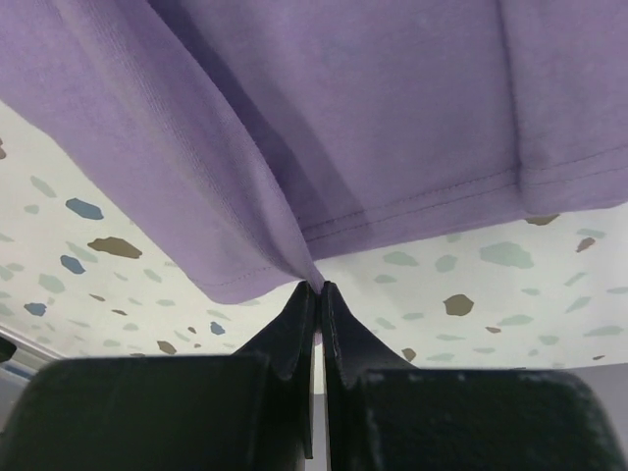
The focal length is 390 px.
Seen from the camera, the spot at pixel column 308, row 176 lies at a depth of 13.7 centimeters.
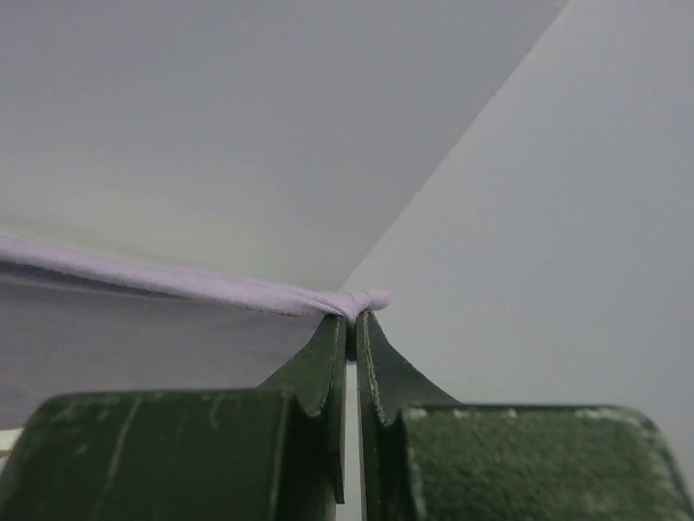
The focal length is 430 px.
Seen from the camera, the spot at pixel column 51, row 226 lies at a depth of 64.4 centimeters.
